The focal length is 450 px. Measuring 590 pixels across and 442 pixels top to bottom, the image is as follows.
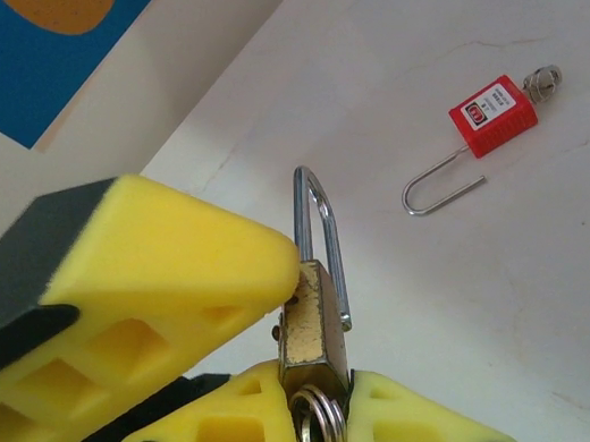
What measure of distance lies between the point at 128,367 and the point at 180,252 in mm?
22

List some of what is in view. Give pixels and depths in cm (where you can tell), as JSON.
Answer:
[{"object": "brass padlock", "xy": [313, 328], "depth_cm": 8.0}, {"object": "key ring", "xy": [319, 438]}]

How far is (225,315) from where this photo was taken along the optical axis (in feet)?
0.256

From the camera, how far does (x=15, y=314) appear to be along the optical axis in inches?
2.52

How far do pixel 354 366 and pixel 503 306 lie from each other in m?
0.099

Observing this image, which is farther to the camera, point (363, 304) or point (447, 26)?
point (447, 26)

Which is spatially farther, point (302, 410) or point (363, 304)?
point (363, 304)

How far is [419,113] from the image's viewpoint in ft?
1.197

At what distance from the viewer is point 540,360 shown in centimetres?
21.3

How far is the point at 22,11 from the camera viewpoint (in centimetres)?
59.6

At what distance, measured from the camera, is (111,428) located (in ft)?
0.407

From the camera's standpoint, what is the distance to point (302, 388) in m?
0.080

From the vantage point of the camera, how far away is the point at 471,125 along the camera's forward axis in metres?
0.296

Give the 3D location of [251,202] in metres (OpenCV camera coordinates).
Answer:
(-0.044, -0.019, 0.457)

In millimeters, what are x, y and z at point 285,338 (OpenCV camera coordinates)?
(-2, 21, 81)

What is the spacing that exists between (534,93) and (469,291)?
14.1 cm

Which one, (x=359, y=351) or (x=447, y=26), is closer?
(x=359, y=351)

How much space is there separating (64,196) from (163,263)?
0.107 ft
